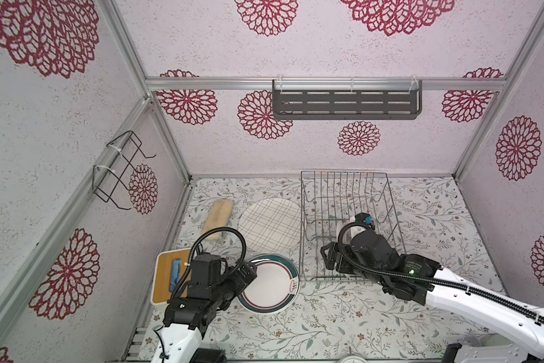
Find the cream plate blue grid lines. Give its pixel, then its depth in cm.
(268, 225), 107.3 cm
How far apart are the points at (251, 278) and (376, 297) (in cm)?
41.7
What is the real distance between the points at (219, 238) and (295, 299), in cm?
34.8
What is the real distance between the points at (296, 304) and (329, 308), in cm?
10.1
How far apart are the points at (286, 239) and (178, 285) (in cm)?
47.0
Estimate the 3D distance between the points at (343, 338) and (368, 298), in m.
0.146
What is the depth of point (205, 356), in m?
0.664
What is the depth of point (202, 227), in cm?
106.8
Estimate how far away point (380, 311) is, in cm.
87.4
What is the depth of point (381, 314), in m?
0.871
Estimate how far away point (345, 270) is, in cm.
66.4
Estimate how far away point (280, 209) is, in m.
1.122
